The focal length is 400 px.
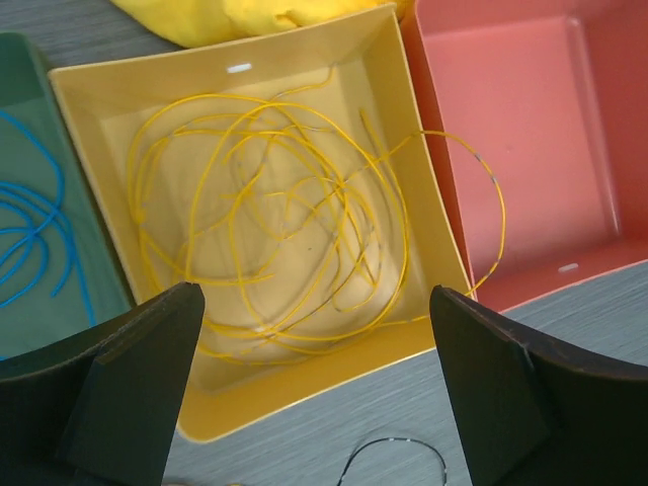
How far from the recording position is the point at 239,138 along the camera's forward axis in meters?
0.264

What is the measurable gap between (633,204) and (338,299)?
0.250 m

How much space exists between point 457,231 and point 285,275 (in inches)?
4.55

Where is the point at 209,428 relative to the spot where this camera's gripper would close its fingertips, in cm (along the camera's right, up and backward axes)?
(-6.0, -8.2, -6.5)

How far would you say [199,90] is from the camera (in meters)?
0.248

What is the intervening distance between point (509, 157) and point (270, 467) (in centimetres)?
28.9

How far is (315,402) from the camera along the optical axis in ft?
0.915

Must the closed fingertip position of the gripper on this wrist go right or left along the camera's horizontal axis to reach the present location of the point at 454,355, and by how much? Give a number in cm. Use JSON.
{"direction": "right", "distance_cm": 4.3}

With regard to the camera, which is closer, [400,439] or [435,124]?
[435,124]

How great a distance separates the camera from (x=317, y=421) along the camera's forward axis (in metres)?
0.279

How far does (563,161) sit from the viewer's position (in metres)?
0.320

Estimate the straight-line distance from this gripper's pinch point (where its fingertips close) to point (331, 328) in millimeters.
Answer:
136

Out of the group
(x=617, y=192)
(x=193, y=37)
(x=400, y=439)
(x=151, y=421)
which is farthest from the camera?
(x=617, y=192)

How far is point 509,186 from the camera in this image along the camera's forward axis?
309mm

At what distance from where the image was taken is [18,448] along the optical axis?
0.200ft

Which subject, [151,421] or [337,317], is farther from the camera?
[337,317]

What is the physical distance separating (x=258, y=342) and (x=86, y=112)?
0.172 meters

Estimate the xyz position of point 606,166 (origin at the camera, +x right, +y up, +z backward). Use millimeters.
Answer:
(234, 65, -326)

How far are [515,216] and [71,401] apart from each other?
0.314 m

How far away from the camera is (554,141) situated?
0.318 meters

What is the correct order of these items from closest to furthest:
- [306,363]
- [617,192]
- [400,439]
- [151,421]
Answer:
1. [151,421]
2. [306,363]
3. [400,439]
4. [617,192]

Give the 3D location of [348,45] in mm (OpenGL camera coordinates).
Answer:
(15, 126, -248)

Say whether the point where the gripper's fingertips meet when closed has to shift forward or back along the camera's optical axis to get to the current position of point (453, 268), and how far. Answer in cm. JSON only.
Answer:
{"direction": "forward", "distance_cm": 9.6}

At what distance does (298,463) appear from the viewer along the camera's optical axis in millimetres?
277

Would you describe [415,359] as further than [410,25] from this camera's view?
Yes

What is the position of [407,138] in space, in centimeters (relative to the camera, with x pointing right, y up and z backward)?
(5.1, 6.7, -24.8)

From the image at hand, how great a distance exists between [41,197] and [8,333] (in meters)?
0.084
